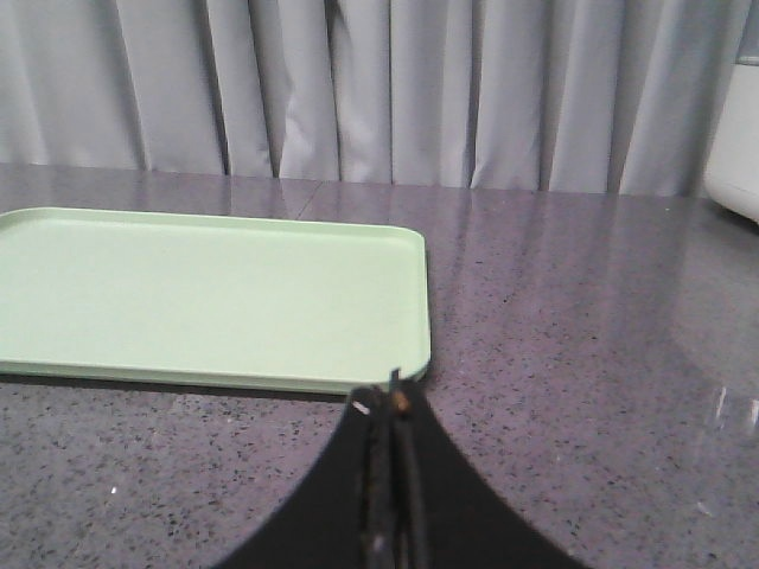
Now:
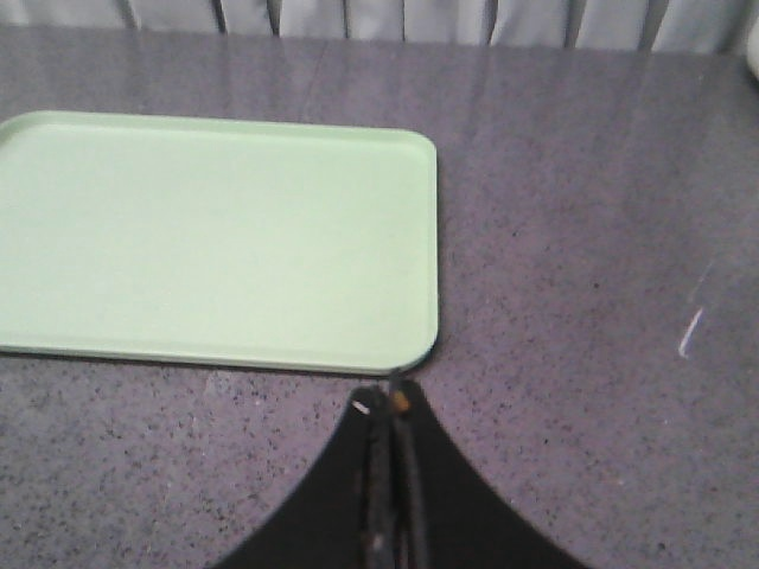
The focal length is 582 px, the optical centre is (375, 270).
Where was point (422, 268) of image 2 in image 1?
[413, 320]
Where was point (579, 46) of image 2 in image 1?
[552, 190]
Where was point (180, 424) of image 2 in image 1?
[138, 438]
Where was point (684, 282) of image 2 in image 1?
[685, 338]
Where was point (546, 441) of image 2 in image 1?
[558, 458]
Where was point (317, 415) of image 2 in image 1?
[296, 432]
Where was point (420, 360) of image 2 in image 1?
[415, 378]
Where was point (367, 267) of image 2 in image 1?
[355, 318]
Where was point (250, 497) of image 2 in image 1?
[211, 503]
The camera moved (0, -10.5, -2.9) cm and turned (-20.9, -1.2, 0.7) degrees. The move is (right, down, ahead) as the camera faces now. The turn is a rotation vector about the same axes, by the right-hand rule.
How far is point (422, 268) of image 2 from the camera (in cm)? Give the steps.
Same point in image 1: (413, 320)
Lens distortion: small
Without the rotation = (413, 320) rotated by (20.9, 1.2, -0.7) degrees = (426, 103)
Disparity in y = 103 - 268 = -165 px
Pixels from centre = 103 - 270 = -167 px
Depth = (focal length · move down - pixels from centre · move ahead) / disparity = (582 · (-10.5) - (-167) · (-2.9)) / (-165) = (-6111 - 484.3) / (-165) = -6595.3 / (-165) = 40.0 cm
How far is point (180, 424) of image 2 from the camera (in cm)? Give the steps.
Same point in image 1: (138, 438)
Lens distortion: small
Without the rotation = (138, 438) rotated by (20.9, 1.2, -0.7) degrees = (161, 223)
Disparity in y = 223 - 424 = -201 px
Pixels from centre = 223 - 270 = -47 px
Depth = (focal length · move down - pixels from centre · move ahead) / disparity = (582 · (-10.5) - (-47) · (-2.9)) / (-201) = (-6111 - 136.3) / (-201) = -6247.3 / (-201) = 31.1 cm
